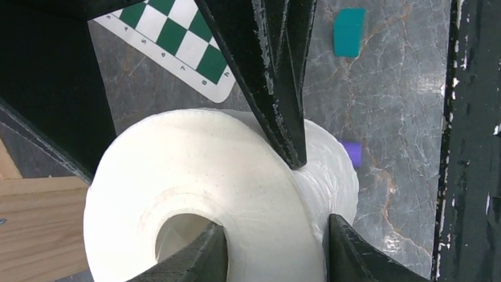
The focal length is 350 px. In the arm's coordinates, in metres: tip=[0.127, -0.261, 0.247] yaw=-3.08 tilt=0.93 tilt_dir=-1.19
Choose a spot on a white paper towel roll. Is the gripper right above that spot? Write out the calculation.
White paper towel roll: at (192, 169)
Where the gripper would land: (279, 220)
Gap right in the image ≈ -0.023 m
Gap up in the image ≈ 0.021 m
Image right, in the arm's axes = (cos(yaw), sin(yaw)) = (cos(-3.08), sin(-3.08)) = (-0.998, -0.062)
Image up, in the arm's axes = (-sin(yaw), cos(yaw)) = (0.062, -0.998)
Move = gap right × image right + gap up × image up = -0.023 × (-0.998, -0.062) + 0.021 × (0.062, -0.998) = (0.024, -0.020) m
Goal = tip + move = (0.127, -0.261) + (0.024, -0.020) = (0.151, -0.281) m
Distance to move = √(0.024² + (-0.020)²) = 0.031 m
Lined up (within 0.02 m)? 0.031 ≥ 0.02, so no
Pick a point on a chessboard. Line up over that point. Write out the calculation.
Chessboard: at (161, 25)
Where the gripper would land: (279, 220)
Gap right in the image ≈ -0.259 m
Gap up in the image ≈ 0.210 m
Image right, in the arm's axes = (cos(yaw), sin(yaw)) = (cos(-3.08), sin(-3.08)) = (-0.998, -0.062)
Image up, in the arm's axes = (-sin(yaw), cos(yaw)) = (0.062, -0.998)
Move = gap right × image right + gap up × image up = -0.259 × (-0.998, -0.062) + 0.210 × (0.062, -0.998) = (0.272, -0.194) m
Goal = tip + move = (0.127, -0.261) + (0.272, -0.194) = (0.399, -0.455) m
Distance to move = √(0.272² + (-0.194)²) = 0.334 m
Already lined up (within 0.02 m)? 0.334 ≥ 0.02, so no
